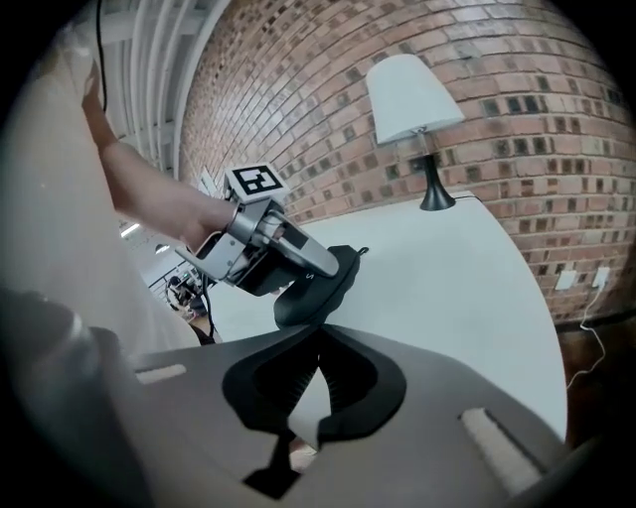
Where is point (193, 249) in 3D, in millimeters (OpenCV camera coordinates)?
(-143, -4, 141)

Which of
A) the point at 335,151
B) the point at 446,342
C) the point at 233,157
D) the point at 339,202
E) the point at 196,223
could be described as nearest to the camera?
the point at 446,342

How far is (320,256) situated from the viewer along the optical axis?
0.17 metres

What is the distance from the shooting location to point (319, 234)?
539mm

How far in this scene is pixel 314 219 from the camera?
770 mm

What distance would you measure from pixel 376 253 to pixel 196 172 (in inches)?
85.96

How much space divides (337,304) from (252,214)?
0.14 metres

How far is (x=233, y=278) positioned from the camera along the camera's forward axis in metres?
0.18

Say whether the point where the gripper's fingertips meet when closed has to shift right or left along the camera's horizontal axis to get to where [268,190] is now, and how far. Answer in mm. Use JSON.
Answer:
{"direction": "left", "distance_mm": 54}

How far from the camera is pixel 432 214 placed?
0.31 metres

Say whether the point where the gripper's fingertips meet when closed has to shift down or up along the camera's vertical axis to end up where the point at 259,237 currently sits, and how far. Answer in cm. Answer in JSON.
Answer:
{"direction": "up", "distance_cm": 7.1}

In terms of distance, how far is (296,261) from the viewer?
0.17 m

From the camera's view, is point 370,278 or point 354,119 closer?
point 370,278

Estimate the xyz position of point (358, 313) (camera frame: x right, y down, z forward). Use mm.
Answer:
(47, 74, 178)

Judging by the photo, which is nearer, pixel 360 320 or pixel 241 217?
pixel 241 217

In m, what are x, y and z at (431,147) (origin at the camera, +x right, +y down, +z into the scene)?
(0.329, -0.314, 0.330)

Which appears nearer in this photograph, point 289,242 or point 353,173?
point 289,242

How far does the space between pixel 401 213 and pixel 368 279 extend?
0.28 metres

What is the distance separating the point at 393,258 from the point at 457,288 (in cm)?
11.6

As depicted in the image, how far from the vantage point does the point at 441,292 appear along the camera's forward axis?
145mm

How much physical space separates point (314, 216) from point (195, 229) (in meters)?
0.65

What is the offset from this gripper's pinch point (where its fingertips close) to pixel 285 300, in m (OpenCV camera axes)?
(-0.034, 0.002, 0.065)

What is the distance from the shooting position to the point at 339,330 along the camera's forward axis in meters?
0.10

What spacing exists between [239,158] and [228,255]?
101.6cm

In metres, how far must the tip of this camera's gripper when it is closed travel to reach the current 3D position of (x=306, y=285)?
0.07

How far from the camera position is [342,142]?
47.4 centimetres

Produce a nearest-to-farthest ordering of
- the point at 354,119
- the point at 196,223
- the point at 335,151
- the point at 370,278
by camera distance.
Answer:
the point at 196,223
the point at 370,278
the point at 354,119
the point at 335,151
